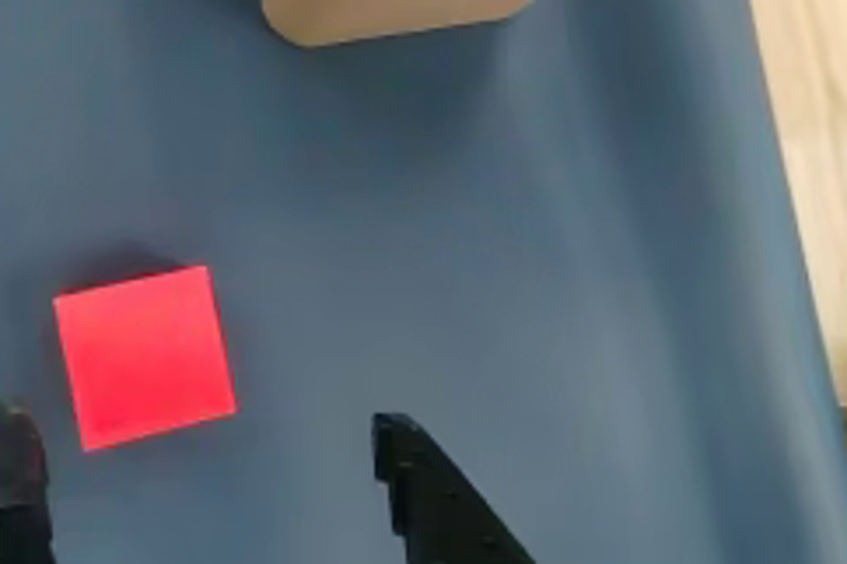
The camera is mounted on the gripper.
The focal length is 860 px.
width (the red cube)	3 cm.
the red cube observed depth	19 cm.
